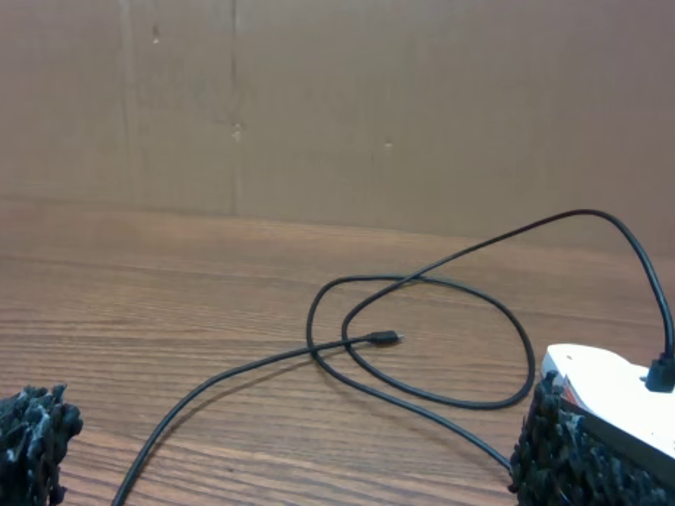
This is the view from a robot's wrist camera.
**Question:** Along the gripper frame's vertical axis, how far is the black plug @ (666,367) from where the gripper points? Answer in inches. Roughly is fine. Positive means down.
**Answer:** 4

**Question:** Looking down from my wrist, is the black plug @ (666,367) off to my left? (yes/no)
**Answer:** no

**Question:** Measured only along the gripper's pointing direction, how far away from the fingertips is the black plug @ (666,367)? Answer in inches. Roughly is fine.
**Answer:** 6

